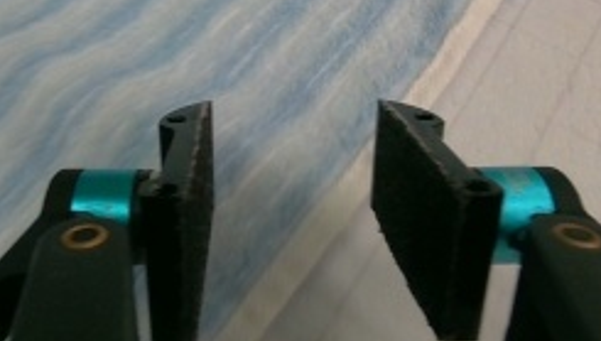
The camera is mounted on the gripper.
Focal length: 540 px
the surface at (195, 18) or the surface at (504, 185) in front = The surface at (504, 185)
straight-line distance the surface at (195, 18) to the surface at (533, 131) = 9.4 centimeters
the surface at (116, 72) camera distance = 13.6 centimeters
the surface at (393, 288) depth beyond the surface at (526, 222) = 4.4 centimeters
